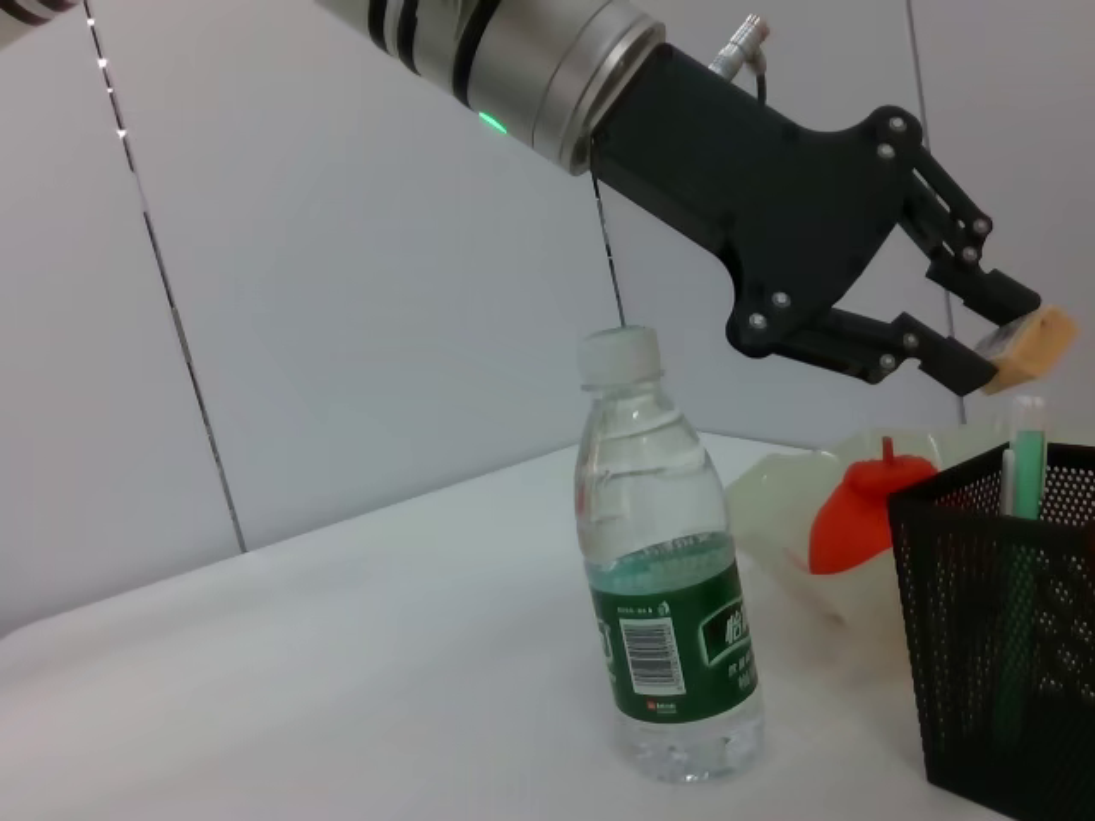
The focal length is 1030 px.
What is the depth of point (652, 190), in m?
0.34
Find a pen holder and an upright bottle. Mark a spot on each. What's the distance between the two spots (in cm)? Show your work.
Pen holder: at (1008, 635), depth: about 32.9 cm
Upright bottle: at (662, 584), depth: about 38.7 cm
Gap across the image: about 10.3 cm
Depth gap = 38.7 - 32.9 = 5.8 cm
Total distance = sqrt(gap across the image^2 + depth gap^2) = sqrt(10.3^2 + 5.8^2) = 11.8 cm
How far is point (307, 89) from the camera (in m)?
0.87
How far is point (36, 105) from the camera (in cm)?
78.6
